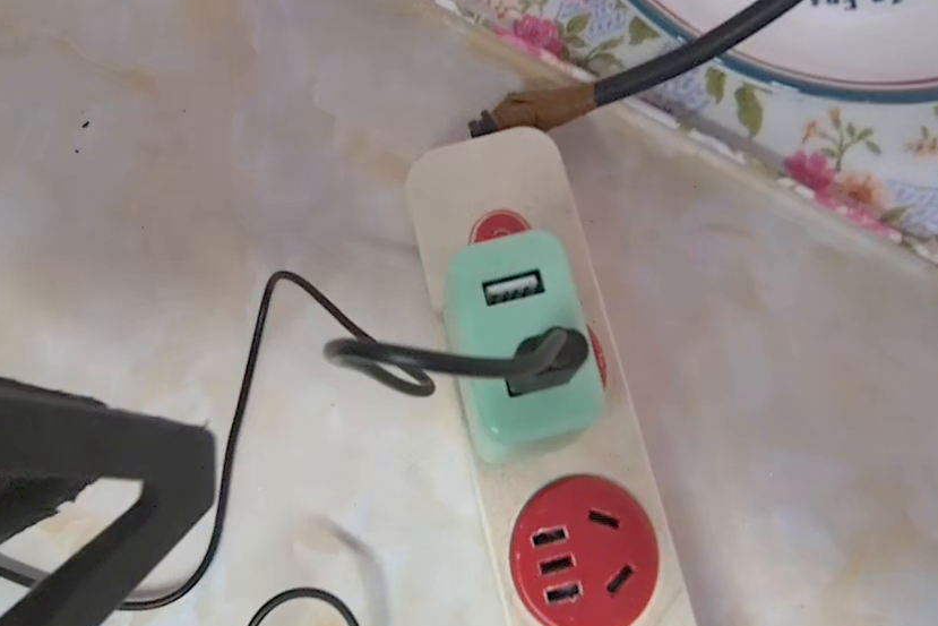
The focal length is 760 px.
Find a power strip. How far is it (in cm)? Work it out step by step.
Position in the image: (570, 502)
Opposite edges: (498, 584), (672, 542)
Span in pixels = √((672 − 498)² + (584 − 542)²) = 179 px
Actual span ≈ 4.5 cm
Depth = focal length × actual span ÷ span in pixels = 760 × 4.5 ÷ 179 = 19.1 cm
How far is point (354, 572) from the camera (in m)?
0.22
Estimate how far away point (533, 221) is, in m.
0.21
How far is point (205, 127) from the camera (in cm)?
25.8
